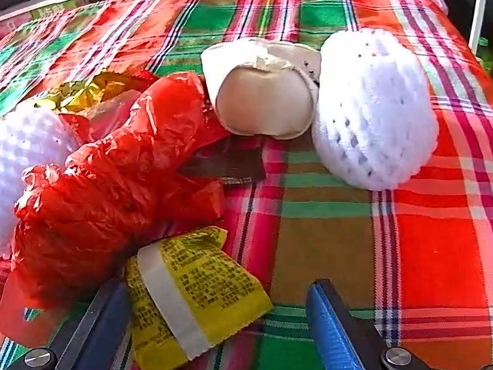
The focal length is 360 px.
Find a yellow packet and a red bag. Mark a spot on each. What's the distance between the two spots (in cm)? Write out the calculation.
Yellow packet: pixel (188, 295), depth ≈ 12.1 cm
Red bag: pixel (113, 186), depth ≈ 13.0 cm
Offset in the image plane ≈ 4.8 cm
Depth offset = 13.0 − 12.1 = 0.9 cm
Straight-line distance = √(offset in the image plane² + depth offset²) = √(4.8² + 0.9²) = 4.9 cm
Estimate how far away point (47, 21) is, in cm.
43.0
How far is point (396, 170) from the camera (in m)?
0.136
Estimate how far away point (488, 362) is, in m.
0.095
